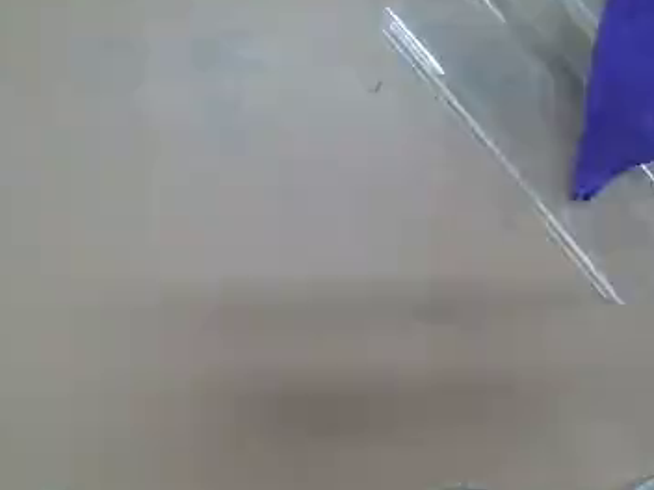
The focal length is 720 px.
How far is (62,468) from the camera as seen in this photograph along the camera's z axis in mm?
596

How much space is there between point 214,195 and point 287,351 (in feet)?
0.454

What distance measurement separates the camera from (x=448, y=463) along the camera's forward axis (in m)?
0.593

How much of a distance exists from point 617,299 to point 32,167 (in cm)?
47.6

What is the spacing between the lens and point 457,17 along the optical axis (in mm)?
550

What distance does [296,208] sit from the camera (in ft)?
1.863

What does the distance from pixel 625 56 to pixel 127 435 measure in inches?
18.50

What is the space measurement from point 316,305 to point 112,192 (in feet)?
0.608

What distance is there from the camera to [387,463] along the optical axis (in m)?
0.593

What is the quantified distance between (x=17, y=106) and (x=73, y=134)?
48 millimetres

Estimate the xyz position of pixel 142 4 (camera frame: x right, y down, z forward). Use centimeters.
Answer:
(-14.0, -18.2, 55.0)

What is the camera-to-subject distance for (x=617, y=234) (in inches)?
22.36

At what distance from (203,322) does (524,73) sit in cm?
31.7

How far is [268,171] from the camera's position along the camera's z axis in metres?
0.565

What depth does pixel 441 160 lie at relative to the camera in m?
0.563

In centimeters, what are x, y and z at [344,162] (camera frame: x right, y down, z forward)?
(1.3, -6.4, 56.3)

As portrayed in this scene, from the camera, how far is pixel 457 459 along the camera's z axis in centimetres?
59.2

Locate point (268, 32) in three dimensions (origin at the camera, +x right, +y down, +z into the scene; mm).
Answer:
(-45, -161, 552)
